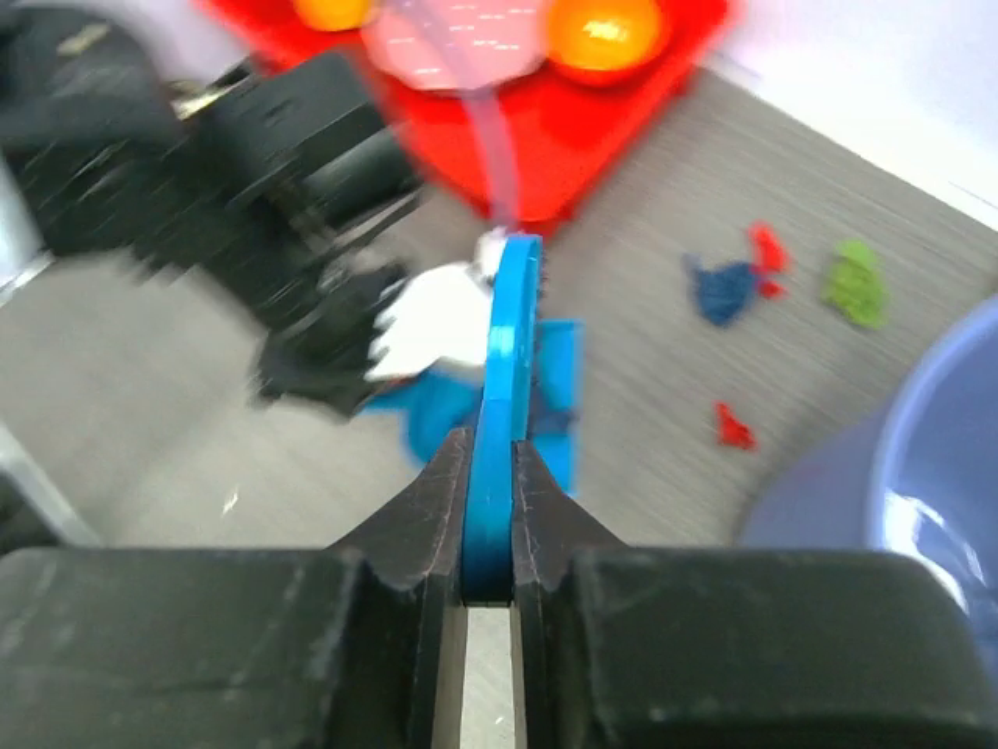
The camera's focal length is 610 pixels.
**Quick check: the green scrap seen at column 853, row 281 wider than 0.034 metres? Write 1 for yes and 0 for no.**
1

**Which is farther from the spot the photo was taken from, the white scrap seen at column 424, row 320 or the blue scrap seen at column 721, row 287? Answer in a sentence.**
It's the blue scrap.

**Measure the green scrap seen at column 853, row 281 for me, longest side. (in m) Tell me briefly.**
Approximately 0.068 metres.

**Let me know the depth of the blue hand brush. (in m) Tell me briefly.**
About 0.156 metres from the camera.

